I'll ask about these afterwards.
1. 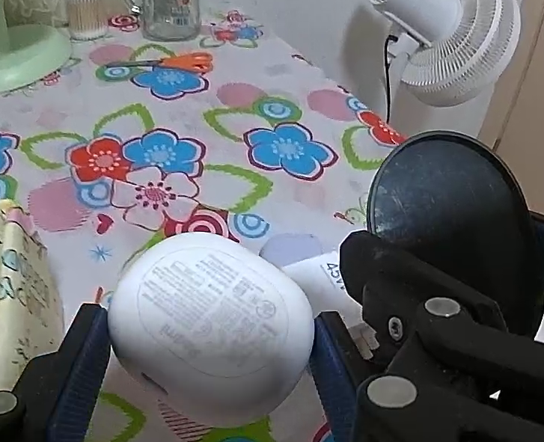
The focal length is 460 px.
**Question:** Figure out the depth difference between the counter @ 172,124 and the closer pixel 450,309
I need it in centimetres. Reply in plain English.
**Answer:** The camera's distance to the counter @ 172,124 is greater than its distance to pixel 450,309 by 34.3 cm.

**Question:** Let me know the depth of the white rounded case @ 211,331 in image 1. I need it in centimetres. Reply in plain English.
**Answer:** In camera coordinates, the white rounded case @ 211,331 in image 1 has a depth of 10.5 cm.

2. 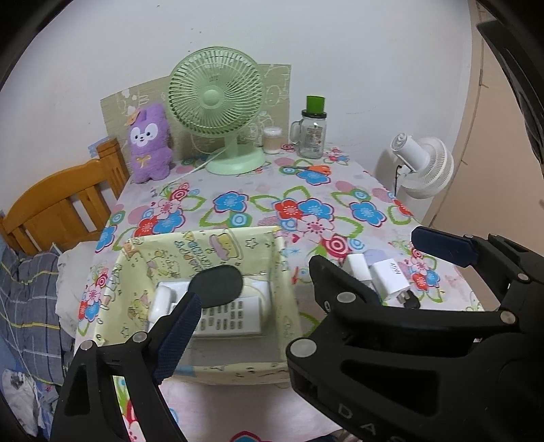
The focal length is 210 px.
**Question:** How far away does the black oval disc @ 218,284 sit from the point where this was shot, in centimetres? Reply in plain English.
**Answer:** The estimated depth of the black oval disc @ 218,284 from the camera is 24.1 cm.

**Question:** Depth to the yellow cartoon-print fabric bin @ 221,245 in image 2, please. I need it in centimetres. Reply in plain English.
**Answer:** Relative to the camera, the yellow cartoon-print fabric bin @ 221,245 in image 2 sits at a depth of 23.6 cm.

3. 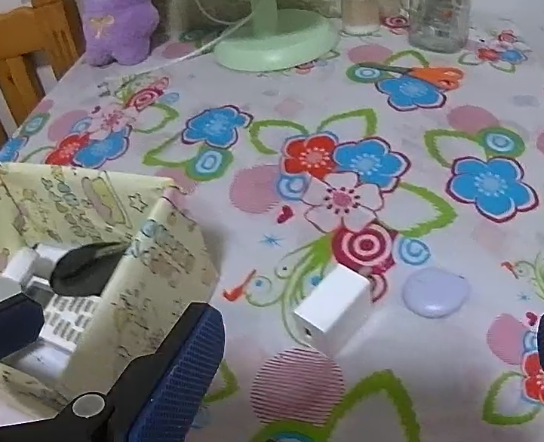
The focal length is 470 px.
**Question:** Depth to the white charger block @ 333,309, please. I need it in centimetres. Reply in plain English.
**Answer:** The white charger block @ 333,309 has a depth from the camera of 27.1 cm.

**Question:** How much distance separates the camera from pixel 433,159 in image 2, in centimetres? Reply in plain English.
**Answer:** From the lens, pixel 433,159 in image 2 is about 59.9 cm away.

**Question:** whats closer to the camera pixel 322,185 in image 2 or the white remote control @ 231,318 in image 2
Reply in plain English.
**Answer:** Between the white remote control @ 231,318 in image 2 and pixel 322,185 in image 2, the nearer to the camera turns out to be the white remote control @ 231,318 in image 2.

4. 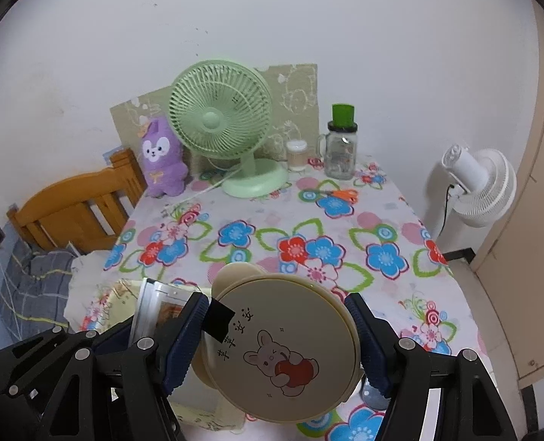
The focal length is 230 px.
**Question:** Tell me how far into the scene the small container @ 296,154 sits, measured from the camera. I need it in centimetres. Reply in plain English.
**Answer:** The small container @ 296,154 is at a depth of 59.3 cm.

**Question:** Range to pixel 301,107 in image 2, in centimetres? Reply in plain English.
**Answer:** The camera is separated from pixel 301,107 in image 2 by 59.0 cm.

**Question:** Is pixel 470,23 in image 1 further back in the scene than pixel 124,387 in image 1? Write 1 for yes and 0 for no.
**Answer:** 1

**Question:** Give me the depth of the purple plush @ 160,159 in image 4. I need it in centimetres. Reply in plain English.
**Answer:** The purple plush @ 160,159 in image 4 is at a depth of 54.8 cm.

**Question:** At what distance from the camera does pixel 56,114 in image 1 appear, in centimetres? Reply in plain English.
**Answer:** Along the camera's viewing axis, pixel 56,114 in image 1 is 42.0 cm out.

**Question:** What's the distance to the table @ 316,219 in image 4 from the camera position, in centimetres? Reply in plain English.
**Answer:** Along the camera's viewing axis, the table @ 316,219 in image 4 is 46.7 cm out.

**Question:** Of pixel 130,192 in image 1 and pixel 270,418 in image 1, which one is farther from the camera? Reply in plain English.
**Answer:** Of pixel 270,418 in image 1 and pixel 130,192 in image 1, the one sitting further away is pixel 130,192 in image 1.

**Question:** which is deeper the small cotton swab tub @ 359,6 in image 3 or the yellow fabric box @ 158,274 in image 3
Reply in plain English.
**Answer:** Of the small cotton swab tub @ 359,6 in image 3 and the yellow fabric box @ 158,274 in image 3, the one with the larger depth is the small cotton swab tub.

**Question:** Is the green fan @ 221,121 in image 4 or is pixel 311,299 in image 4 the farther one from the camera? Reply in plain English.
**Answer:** Between pixel 311,299 in image 4 and the green fan @ 221,121 in image 4, the one that lies farther from the camera is the green fan @ 221,121 in image 4.

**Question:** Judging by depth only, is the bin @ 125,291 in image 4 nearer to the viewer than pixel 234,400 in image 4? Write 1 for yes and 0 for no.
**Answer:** 0

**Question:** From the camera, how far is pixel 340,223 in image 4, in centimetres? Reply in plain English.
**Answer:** The camera's distance to pixel 340,223 in image 4 comes out to 45.1 cm.

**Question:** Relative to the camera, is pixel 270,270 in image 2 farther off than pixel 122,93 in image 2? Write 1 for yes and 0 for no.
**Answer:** 0

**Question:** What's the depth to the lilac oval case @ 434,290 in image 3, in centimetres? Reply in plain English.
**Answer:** The z-distance from the camera to the lilac oval case @ 434,290 in image 3 is 29.6 cm.

